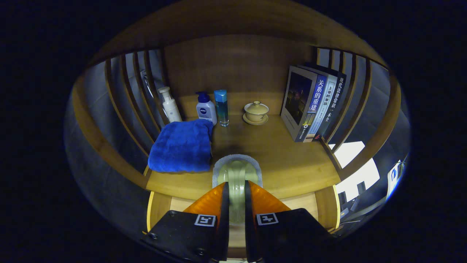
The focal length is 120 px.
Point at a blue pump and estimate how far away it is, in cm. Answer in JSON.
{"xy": [206, 109], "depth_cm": 35.9}
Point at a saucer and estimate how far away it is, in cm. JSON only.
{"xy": [256, 123], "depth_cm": 38.9}
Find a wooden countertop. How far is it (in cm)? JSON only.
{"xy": [284, 160], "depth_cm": 27.8}
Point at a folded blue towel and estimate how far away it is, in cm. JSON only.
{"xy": [181, 147], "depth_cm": 25.5}
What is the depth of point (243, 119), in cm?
42.8
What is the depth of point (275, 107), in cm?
43.4
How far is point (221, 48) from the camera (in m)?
0.276
